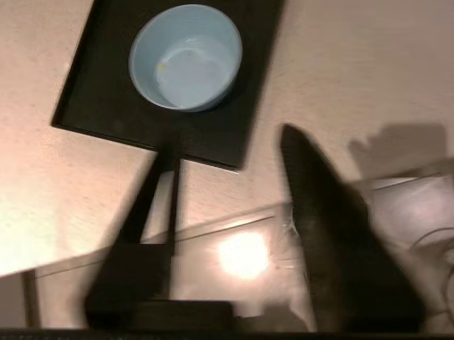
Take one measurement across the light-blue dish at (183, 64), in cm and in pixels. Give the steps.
Real span ≈ 12.2 cm
Edges: (172, 109), (198, 5)
Span in the image = √((198 - 172)² + (109 - 5)²) = 107 px
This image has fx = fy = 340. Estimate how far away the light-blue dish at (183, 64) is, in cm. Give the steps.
Distance = focal length × real span / span in the image = 340 × 12.2 / 107 = 38.8 cm
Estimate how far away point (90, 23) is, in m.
0.468
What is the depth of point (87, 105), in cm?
44.5
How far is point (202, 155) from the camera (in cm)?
39.5
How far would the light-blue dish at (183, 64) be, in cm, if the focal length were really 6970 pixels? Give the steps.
Distance = focal length × real span / span in the image = 6970 × 12.2 / 107 = 794.7 cm
